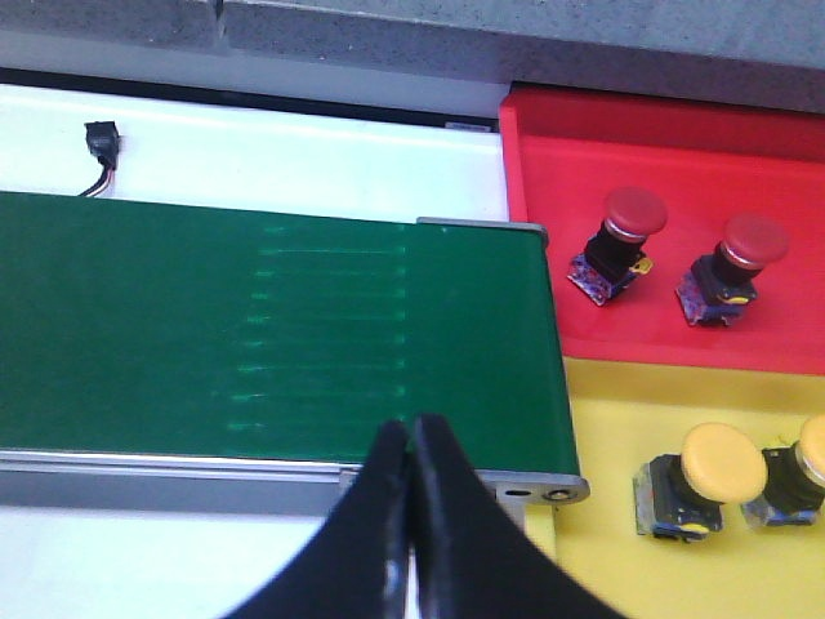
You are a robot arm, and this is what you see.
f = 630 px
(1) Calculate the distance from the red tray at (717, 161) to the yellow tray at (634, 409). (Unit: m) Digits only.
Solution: 0.260
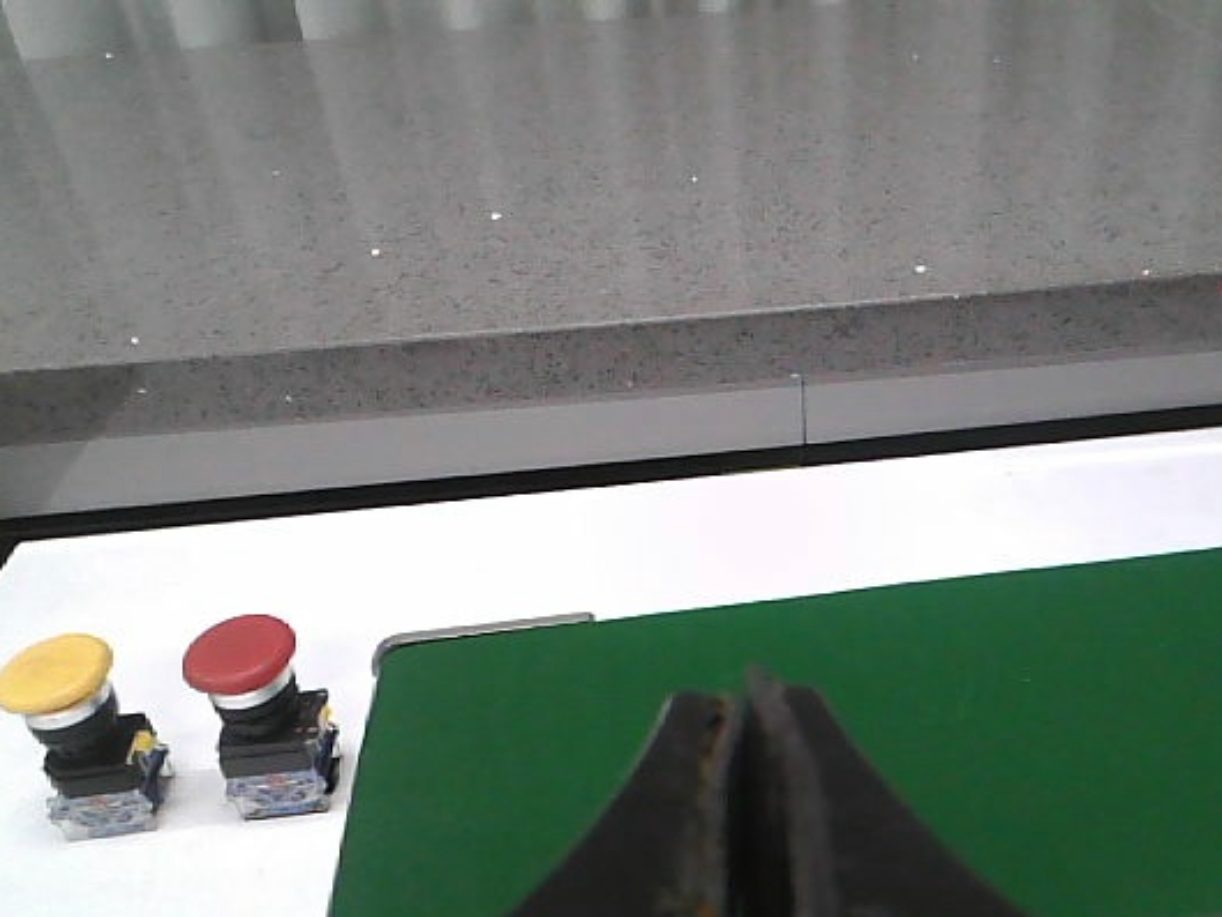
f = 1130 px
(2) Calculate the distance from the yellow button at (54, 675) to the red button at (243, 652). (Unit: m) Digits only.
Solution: 0.064
